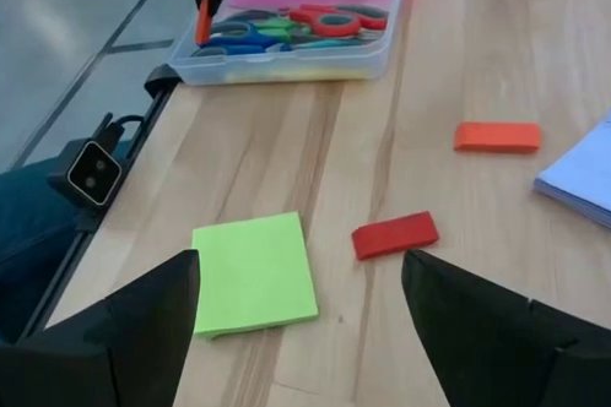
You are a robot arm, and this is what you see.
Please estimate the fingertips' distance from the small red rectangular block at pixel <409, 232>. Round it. 16 cm
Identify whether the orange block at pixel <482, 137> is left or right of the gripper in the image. right
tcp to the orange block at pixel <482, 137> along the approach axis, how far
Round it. 17 cm
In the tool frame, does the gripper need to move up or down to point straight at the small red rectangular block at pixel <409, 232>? down
